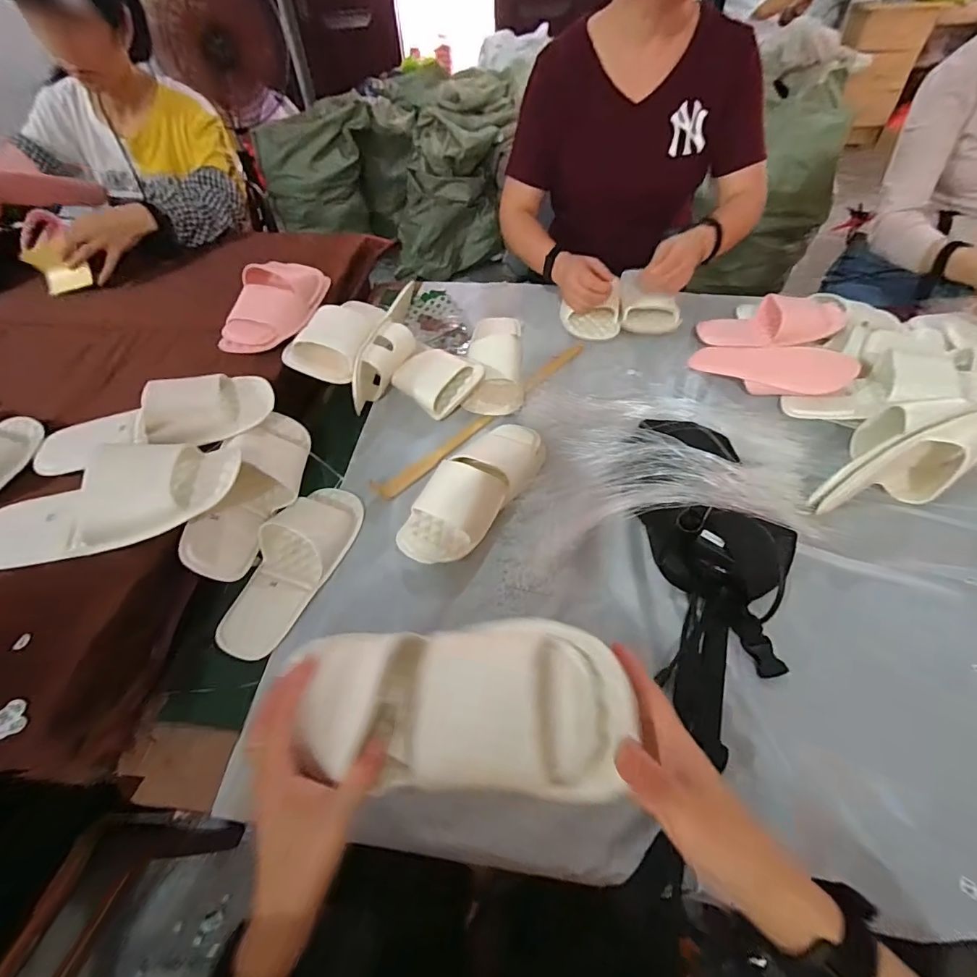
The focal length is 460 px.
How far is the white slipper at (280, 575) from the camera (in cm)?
56.5
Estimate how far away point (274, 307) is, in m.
0.708
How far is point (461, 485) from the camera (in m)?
0.569
